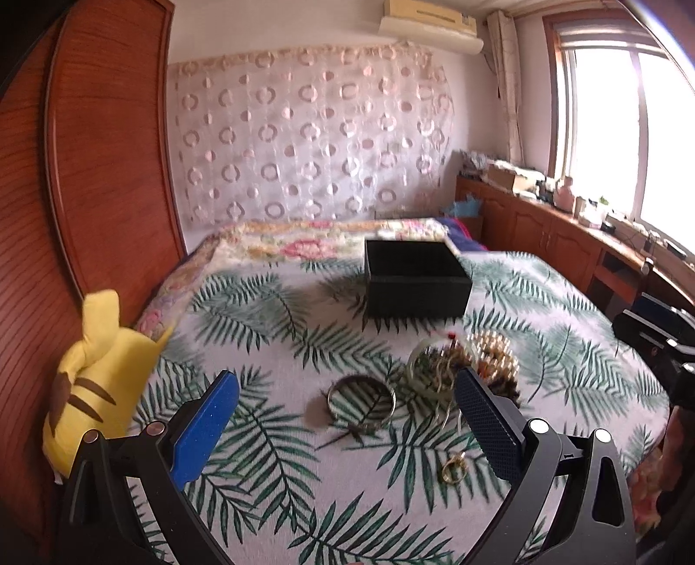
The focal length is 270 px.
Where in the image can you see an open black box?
(415,278)

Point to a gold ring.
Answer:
(454, 468)

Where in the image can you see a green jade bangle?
(428,363)

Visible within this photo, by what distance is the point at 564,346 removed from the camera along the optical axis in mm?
268

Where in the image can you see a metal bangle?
(361, 402)

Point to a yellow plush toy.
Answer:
(93,378)

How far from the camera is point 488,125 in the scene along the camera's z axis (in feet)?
6.043

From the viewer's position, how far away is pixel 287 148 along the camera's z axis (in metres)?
1.823

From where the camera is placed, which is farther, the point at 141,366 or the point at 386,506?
the point at 141,366

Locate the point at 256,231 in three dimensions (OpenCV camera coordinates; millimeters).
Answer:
(-494, -348, 1367)

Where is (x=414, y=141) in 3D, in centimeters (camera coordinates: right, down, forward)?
(55.9, -127.2, 189.7)

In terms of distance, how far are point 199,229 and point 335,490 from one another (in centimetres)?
238.4

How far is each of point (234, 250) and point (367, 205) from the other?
53.05 inches

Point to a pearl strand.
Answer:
(495, 352)

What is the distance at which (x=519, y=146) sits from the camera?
1.619m

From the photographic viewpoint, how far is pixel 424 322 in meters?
0.327

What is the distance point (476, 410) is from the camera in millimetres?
85

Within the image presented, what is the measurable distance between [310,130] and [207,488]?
2173 millimetres

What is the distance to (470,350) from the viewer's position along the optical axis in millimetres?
237

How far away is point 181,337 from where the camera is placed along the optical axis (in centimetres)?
29.9

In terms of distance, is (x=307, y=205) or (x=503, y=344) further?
(x=307, y=205)

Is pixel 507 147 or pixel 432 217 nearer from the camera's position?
pixel 507 147

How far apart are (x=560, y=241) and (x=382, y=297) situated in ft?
4.786
